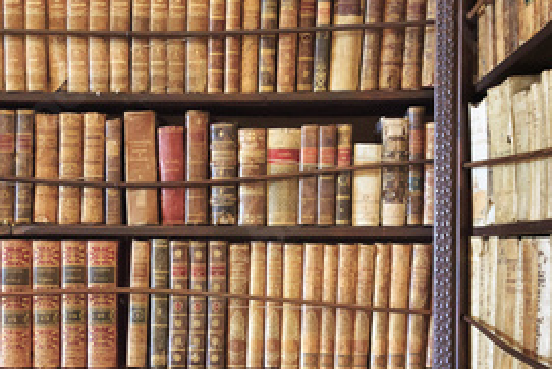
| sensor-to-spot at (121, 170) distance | 1.16 metres |
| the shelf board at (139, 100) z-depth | 1.15 metres |
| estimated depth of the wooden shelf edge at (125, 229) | 1.15 metres |
